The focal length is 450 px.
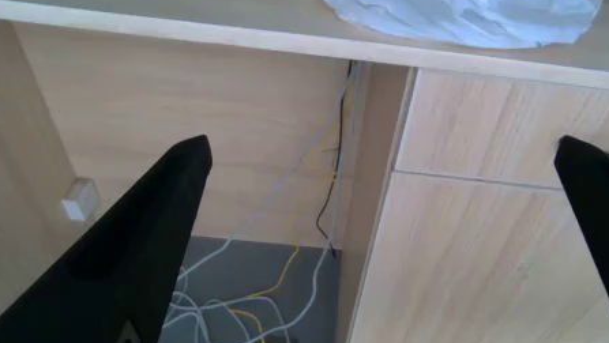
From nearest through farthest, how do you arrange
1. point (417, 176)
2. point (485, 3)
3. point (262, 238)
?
point (485, 3)
point (417, 176)
point (262, 238)

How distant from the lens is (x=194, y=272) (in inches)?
52.45

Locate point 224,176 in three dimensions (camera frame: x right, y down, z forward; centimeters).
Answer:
(-20.8, 1.3, 122.3)

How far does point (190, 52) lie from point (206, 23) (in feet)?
2.025

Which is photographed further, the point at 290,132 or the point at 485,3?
the point at 290,132

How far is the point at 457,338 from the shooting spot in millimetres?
721

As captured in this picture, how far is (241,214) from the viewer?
1327mm

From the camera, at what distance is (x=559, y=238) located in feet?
1.736

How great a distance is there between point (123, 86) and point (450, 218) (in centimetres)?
82.9

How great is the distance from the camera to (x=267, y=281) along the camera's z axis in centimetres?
130.1

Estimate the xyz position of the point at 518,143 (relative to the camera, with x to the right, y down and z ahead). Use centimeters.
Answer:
(22.2, -2.9, 43.5)

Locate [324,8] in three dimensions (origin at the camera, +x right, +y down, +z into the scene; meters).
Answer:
(0.021, -0.156, 0.424)

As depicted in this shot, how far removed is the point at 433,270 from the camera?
59.9 cm

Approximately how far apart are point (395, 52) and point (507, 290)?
42.7 cm

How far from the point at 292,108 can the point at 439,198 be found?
58.9 centimetres

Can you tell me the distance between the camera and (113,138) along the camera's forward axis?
1.173 m

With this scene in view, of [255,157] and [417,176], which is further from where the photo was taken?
[255,157]

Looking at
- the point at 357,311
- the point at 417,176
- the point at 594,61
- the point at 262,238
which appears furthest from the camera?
the point at 262,238

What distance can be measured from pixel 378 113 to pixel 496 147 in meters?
0.194

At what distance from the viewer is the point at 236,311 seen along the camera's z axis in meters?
1.249

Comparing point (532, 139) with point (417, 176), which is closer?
point (532, 139)

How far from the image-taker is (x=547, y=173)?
0.458 m

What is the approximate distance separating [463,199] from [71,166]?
1.097m
